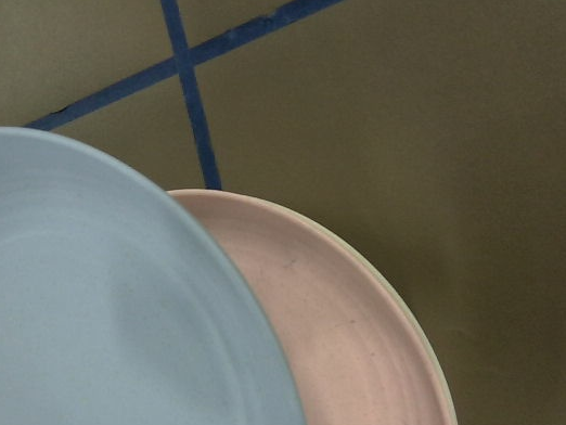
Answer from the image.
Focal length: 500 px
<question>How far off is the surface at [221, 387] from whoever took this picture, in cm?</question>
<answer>Somewhere near 17.8 centimetres.</answer>
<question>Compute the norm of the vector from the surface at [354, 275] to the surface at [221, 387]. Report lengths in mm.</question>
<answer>I get 67 millimetres.</answer>
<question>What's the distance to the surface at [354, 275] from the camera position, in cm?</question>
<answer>Looks like 20.2 centimetres.</answer>
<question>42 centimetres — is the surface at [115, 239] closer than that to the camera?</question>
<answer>Yes.</answer>
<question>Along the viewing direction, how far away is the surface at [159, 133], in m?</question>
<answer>The camera is 0.276 metres from the surface at [159, 133].</answer>
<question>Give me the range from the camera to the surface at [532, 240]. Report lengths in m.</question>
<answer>Around 0.206 metres.</answer>
